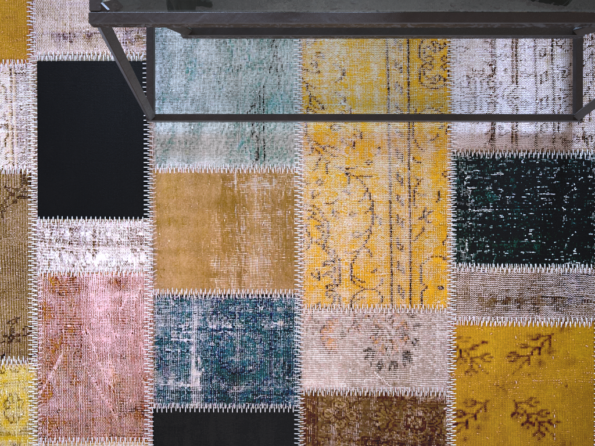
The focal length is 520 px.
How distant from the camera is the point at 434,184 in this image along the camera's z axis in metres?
1.02

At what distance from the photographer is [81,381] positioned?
40.2 inches

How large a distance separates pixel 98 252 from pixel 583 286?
0.96m

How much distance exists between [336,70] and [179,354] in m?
0.64

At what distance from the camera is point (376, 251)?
3.35 ft

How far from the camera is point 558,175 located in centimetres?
102

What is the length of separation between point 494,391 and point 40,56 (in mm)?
1118

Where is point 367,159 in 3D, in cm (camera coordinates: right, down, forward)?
(14, -13, 102)

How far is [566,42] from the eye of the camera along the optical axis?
1017 millimetres

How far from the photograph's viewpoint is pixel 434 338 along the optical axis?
1021 millimetres

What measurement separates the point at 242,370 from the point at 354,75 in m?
0.63

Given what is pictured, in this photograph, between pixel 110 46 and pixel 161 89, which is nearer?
pixel 110 46

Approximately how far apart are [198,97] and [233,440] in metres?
0.68

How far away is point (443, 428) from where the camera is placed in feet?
3.35

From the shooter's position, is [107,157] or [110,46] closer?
[110,46]

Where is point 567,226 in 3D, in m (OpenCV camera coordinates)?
(0.53, 0.00, 1.02)

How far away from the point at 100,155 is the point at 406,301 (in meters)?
0.67

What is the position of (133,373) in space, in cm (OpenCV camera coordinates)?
(-32, 29, 102)

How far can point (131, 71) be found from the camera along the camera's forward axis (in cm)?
78

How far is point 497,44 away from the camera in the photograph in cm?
102
